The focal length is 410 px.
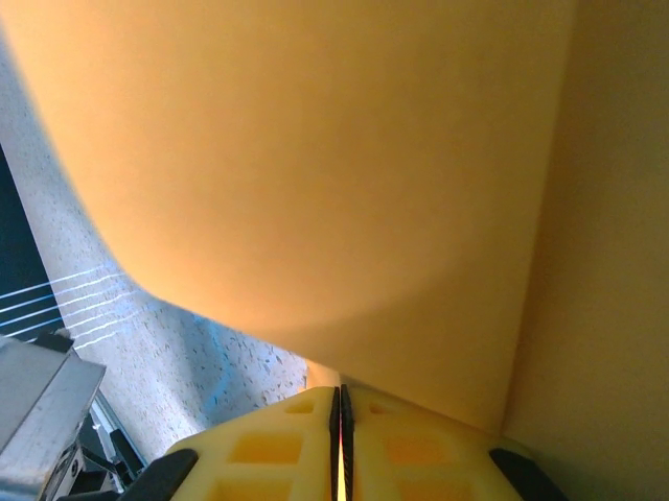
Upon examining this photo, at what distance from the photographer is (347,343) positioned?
88mm

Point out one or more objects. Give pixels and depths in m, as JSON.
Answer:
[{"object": "paper", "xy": [315, 157], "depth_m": 0.077}]

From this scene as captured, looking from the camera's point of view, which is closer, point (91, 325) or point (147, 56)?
point (147, 56)

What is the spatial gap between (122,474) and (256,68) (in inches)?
19.13

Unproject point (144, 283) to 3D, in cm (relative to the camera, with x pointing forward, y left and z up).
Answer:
(19.2, 9.0, -1.4)

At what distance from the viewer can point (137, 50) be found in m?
0.121

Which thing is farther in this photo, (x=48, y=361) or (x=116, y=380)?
(x=116, y=380)

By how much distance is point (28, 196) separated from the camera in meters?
0.410

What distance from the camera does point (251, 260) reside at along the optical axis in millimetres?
107

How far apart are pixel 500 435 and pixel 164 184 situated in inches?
4.78

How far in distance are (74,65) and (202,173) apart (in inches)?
4.31

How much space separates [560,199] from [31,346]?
11.6 cm

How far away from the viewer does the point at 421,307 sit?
2.73 inches

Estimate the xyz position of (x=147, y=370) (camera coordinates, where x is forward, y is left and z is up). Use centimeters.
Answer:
(24.7, 11.4, -7.0)

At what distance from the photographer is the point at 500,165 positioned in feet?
0.173

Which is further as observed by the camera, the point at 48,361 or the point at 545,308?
the point at 48,361

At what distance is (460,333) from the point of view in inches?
2.59

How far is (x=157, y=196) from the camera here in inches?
5.73
